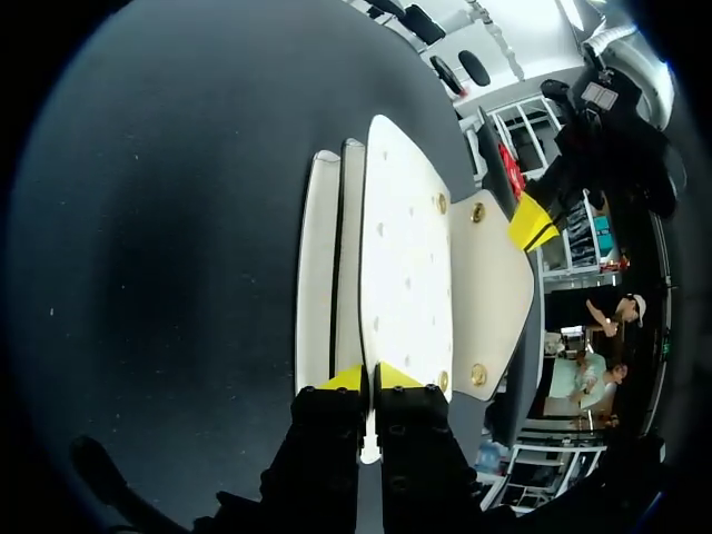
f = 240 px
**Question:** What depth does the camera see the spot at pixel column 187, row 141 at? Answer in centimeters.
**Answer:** Somewhere near 9.4 cm.

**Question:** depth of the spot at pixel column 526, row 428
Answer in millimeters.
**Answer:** I'd estimate 1783 mm.

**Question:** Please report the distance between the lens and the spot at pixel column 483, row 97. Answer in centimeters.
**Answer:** The camera is 229.4 cm from the spot at pixel column 483, row 97.

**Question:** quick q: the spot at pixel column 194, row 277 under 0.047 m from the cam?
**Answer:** No

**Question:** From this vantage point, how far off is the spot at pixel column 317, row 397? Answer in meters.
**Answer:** I'd estimate 0.077 m.

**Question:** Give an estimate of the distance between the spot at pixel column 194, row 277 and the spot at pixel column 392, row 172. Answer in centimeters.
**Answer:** I get 13.3 cm.

